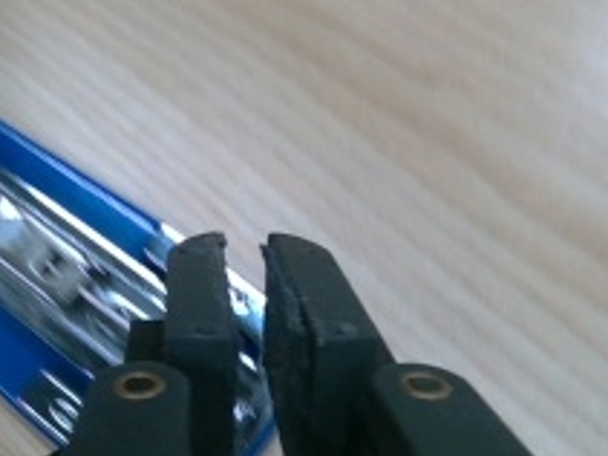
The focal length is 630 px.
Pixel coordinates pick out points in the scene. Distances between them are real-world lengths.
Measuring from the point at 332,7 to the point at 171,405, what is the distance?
0.529 ft

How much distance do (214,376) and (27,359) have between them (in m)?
0.090

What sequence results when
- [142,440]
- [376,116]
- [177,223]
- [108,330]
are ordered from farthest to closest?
1. [376,116]
2. [177,223]
3. [108,330]
4. [142,440]

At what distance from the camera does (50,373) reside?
0.461 ft

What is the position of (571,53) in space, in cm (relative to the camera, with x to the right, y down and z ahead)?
(7.7, -5.1, 20.2)

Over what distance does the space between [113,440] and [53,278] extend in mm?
98

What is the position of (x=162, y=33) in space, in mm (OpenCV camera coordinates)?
(-43, -59, 187)

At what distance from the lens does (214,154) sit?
174 mm

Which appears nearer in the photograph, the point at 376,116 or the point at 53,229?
the point at 53,229

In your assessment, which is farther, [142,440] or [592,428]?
[592,428]

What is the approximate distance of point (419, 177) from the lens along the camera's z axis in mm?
180

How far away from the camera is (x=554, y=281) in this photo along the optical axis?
0.174m

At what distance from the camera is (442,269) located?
0.559 feet

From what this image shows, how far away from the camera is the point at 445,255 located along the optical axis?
0.565 feet

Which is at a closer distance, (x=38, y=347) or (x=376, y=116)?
(x=38, y=347)

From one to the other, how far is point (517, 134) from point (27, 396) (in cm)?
14.9

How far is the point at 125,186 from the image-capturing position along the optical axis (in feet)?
0.547

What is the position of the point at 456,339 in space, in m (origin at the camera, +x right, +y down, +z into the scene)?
(0.037, 0.028, 0.164)

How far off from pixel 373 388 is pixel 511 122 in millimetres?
136

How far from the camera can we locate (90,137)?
0.561 feet

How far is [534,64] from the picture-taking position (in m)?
0.199

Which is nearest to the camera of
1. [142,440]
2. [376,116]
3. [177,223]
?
[142,440]

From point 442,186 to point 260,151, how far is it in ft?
0.165
